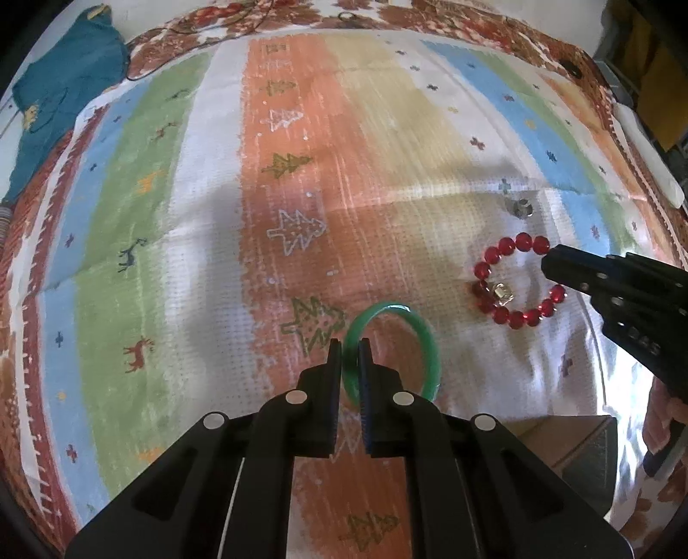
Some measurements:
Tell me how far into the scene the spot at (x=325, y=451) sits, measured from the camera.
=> around 2.4 in
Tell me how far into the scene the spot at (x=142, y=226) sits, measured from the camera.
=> around 6.8 in
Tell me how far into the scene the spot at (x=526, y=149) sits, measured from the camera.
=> around 9.3 in
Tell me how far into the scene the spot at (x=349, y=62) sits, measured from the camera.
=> around 10.5 in
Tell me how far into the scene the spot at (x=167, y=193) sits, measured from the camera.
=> around 7.2 in
